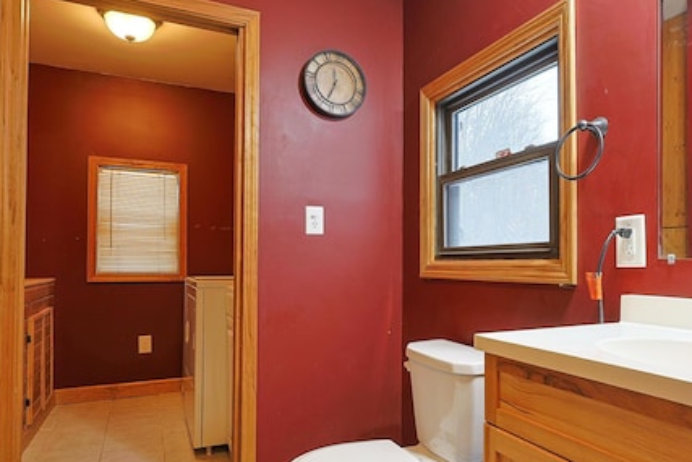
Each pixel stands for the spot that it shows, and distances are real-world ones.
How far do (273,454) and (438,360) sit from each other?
0.98m

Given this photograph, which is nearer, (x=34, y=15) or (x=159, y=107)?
(x=34, y=15)

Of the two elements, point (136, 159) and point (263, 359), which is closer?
point (263, 359)

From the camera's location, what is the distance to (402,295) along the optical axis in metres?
2.32

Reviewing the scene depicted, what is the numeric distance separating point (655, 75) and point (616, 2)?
0.84ft

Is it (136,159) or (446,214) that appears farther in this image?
(136,159)

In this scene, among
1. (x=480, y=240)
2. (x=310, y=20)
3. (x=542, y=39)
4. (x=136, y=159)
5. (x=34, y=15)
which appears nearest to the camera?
(x=542, y=39)

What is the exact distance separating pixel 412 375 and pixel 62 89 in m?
3.52

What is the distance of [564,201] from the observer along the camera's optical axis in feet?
4.52

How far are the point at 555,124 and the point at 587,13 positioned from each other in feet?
1.09

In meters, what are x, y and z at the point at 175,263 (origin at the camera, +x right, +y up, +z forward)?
(-1.35, -0.27, 4.09)

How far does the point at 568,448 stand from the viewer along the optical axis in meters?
0.76

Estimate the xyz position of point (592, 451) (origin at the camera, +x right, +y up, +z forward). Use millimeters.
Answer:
(392, -350, 711)

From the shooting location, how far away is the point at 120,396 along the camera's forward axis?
12.6 feet

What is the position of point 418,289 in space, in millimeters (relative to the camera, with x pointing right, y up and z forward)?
(343, -271, 2188)

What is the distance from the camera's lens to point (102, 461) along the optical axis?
8.67 ft

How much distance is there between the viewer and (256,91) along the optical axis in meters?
2.12

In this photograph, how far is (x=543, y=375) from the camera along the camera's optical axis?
82 cm

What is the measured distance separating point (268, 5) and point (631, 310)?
1.90 metres

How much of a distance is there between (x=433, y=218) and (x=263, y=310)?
84cm

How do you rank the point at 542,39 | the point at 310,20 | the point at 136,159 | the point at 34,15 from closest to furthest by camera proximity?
the point at 542,39
the point at 310,20
the point at 34,15
the point at 136,159

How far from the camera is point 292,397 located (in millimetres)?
2131

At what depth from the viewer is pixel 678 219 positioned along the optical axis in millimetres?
1077
